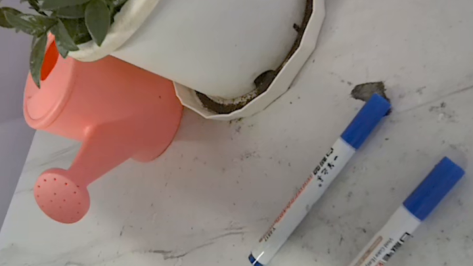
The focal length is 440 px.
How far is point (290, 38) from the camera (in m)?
0.339
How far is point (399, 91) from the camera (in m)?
0.279
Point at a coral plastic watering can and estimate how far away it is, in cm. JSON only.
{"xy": [103, 103], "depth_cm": 37.2}
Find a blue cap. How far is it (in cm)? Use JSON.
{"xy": [431, 190], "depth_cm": 24.0}
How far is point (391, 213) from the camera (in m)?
0.265
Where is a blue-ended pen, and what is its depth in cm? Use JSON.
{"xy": [374, 111], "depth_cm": 27.5}
